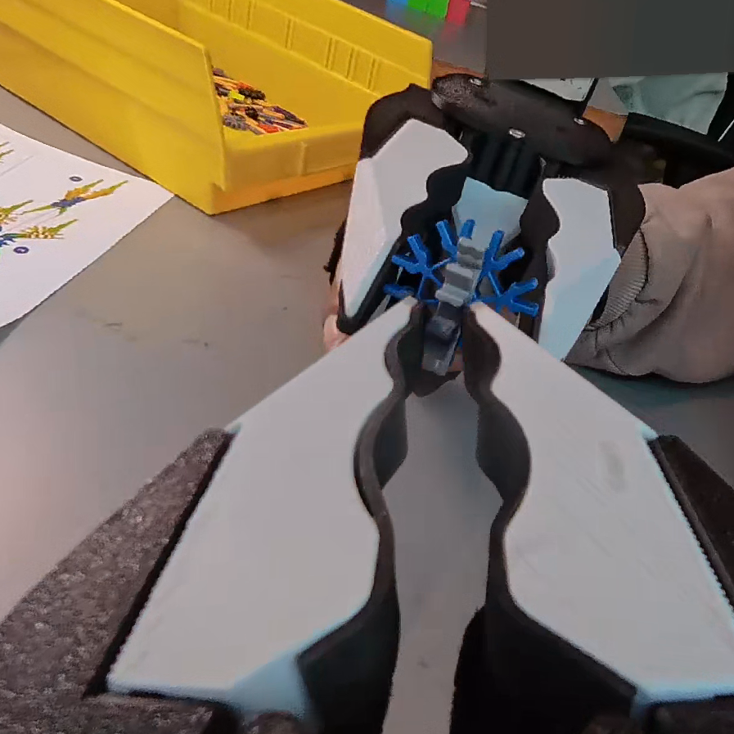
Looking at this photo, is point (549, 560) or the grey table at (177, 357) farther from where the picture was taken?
The grey table at (177, 357)
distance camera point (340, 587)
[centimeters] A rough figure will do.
Approximately 7 centimeters
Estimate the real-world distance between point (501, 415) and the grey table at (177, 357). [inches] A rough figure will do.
Approximately 10 inches
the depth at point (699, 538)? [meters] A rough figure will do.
Approximately 0.07 meters
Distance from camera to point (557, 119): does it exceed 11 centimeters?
Yes
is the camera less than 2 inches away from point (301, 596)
No
